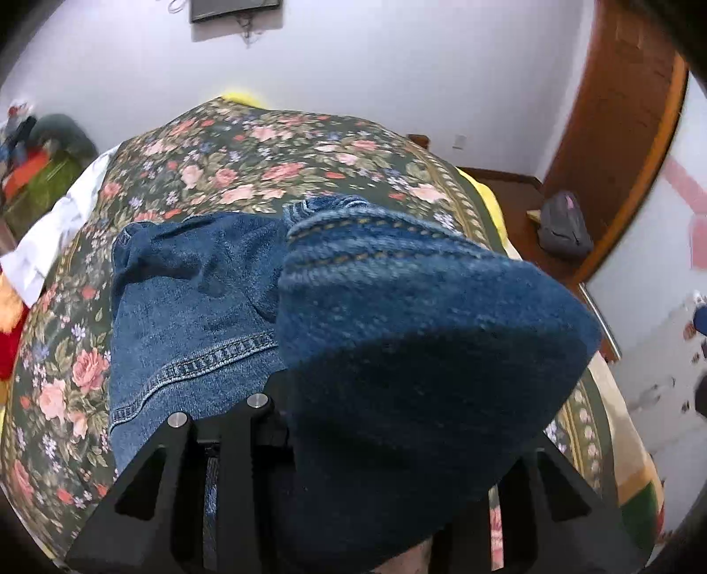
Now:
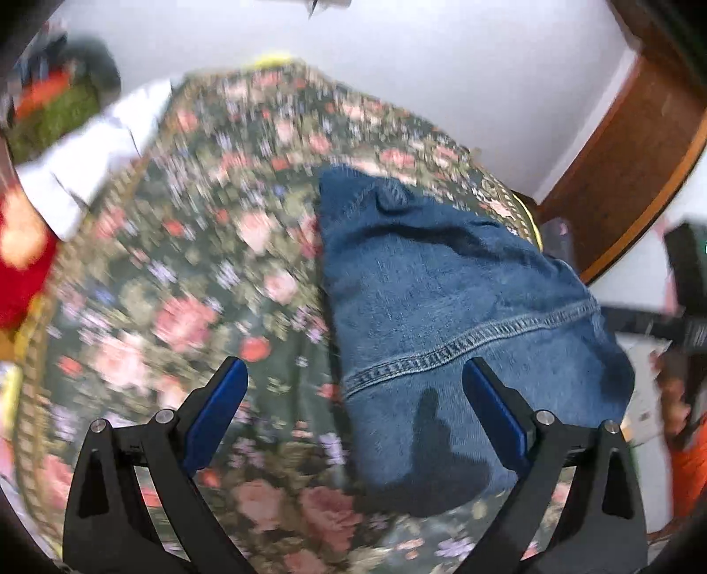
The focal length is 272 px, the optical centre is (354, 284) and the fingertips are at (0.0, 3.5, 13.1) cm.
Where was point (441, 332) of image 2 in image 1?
[142, 379]
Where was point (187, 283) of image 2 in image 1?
[93, 337]
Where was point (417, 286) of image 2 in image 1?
[138, 331]
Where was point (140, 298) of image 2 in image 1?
[63, 352]
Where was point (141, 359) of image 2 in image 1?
[63, 398]
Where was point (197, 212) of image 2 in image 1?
[102, 274]
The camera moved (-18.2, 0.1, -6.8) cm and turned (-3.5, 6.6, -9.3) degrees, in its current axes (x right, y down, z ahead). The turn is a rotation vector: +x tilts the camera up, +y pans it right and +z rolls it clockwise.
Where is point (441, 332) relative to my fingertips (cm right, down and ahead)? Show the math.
Same point in image 1: (142, 379)
Lens distortion: too large to triangulate
Depth ≈ 16.4 cm
Right of the camera ≈ 5.5 cm
Down from the camera ≈ 3.1 cm
From the fingertips = (right, down, depth) − fingertips = (5.5, 3.1, 16.4) − (0.0, 3.5, 13.1) = (5.5, -0.4, 3.3) cm
Is that point where the fingertips would close? no
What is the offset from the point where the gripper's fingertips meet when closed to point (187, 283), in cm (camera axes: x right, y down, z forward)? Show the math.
Same point in image 1: (93, 337)
Lens distortion: too large to triangulate
Depth ≈ 24.5 cm
Right of the camera ≈ -17.3 cm
Down from the camera ≈ -0.1 cm
From the fingertips = (right, down, depth) − fingertips = (-17.3, -0.1, 24.5) − (0.0, 3.5, 13.1) = (-17.3, -3.6, 11.4) cm
Is that point where the fingertips would close? no
